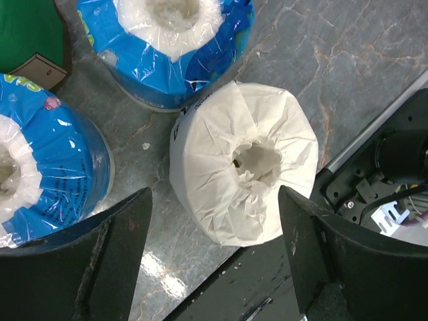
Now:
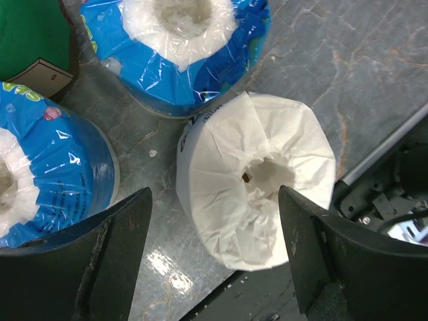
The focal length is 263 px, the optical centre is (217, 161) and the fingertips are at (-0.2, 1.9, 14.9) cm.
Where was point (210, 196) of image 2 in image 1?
[204, 177]
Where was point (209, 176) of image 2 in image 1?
[202, 158]
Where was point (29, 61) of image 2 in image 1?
[26, 55]
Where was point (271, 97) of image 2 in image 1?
[257, 85]
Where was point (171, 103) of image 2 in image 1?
[164, 93]
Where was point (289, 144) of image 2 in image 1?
[275, 128]
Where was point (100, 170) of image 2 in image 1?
[98, 159]
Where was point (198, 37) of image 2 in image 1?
[188, 31]
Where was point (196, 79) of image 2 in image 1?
[187, 69]
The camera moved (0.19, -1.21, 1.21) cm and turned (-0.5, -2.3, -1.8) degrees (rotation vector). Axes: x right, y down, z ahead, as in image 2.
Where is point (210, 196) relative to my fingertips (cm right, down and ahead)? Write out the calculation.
Same point in image 1: (204, 177)
Lens distortion: small
With the camera's turn undone = (204, 177) rotated by (0.5, 2.3, 1.8) degrees = (214, 174)
Disparity in y = 174 − 196 = -22 px
Pixels from centre = 174 − 161 = 13 px
Depth = (focal length × move down − pixels from centre × move ahead) ÷ disparity = (263 × (-1.21) − 13 × 1.21) ÷ (-22) = (-318.23 − 15.73) ÷ (-22) = -333.96 ÷ (-22) = 15.2 cm
Right of the camera = (x − centre x) × depth ÷ focal length = (210 − 217) × 15.2 ÷ 263 = -0.4 cm
Down from the camera = (y − centre y) × depth ÷ focal length = (196 − 161) × 15.2 ÷ 263 = 2.0 cm
From the fingertips = (right, down, depth) − fingertips = (-0.4, 2.0, 15.2) − (-0.2, 1.9, 14.9) = (-0.2, 0.1, 0.3) cm
Between the fingers? yes
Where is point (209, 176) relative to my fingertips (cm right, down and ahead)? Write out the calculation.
Same point in image 1: (202, 158)
Lens distortion: small
With the camera's turn undone = (202, 158) rotated by (0.5, 2.3, 1.8) degrees = (213, 155)
Disparity in y = 155 − 176 = -21 px
Pixels from centre = 155 − 161 = -6 px
Depth = (focal length × move down − pixels from centre × move ahead) ÷ disparity = (263 × (-1.21) − (-6) × 1.21) ÷ (-21) = (-318.23 − (-7.26)) ÷ (-21) = -310.97 ÷ (-21) = 14.8 cm
Right of the camera = (x − centre x) × depth ÷ focal length = (209 − 217) × 14.8 ÷ 263 = -0.5 cm
Down from the camera = (y − centre y) × depth ÷ focal length = (176 − 161) × 14.8 ÷ 263 = 0.8 cm
From the fingertips = (right, down, depth) − fingertips = (-0.5, 0.8, 14.8) − (-0.2, 1.9, 14.9) = (-0.3, -1.1, -0.1) cm
Between the fingers? maybe
